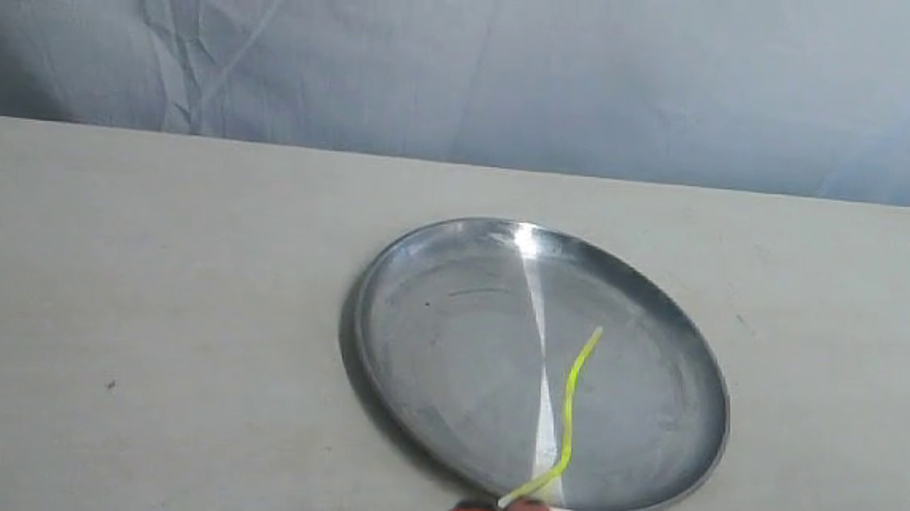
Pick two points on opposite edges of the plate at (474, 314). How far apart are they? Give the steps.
Physical size ≈ 25.1 cm
Edge pixels: (376, 259), (704, 478)
Size in pixels = √((704 − 376)² + (478 − 259)²) = 394 px
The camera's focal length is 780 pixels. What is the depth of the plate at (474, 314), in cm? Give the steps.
Depth = focal length × physical size / size in pixels = 780 × 25.1 / 394 = 49.7 cm
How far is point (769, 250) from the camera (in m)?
0.711
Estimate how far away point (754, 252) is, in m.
0.703
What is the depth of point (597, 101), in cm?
78.3
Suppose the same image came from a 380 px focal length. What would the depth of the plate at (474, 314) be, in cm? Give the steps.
Depth = focal length × physical size / size in pixels = 380 × 25.1 / 394 = 24.2 cm
